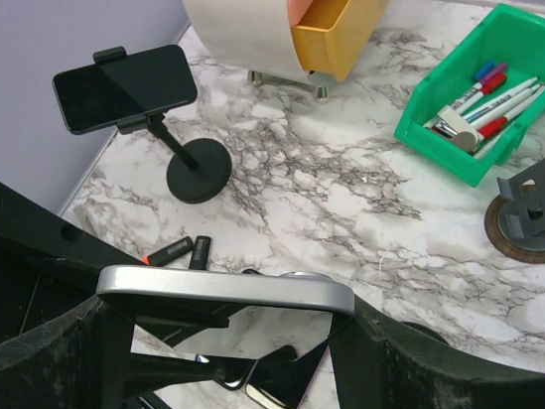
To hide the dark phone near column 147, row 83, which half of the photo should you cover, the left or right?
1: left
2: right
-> 1: left
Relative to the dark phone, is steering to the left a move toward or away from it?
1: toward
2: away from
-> 1: toward
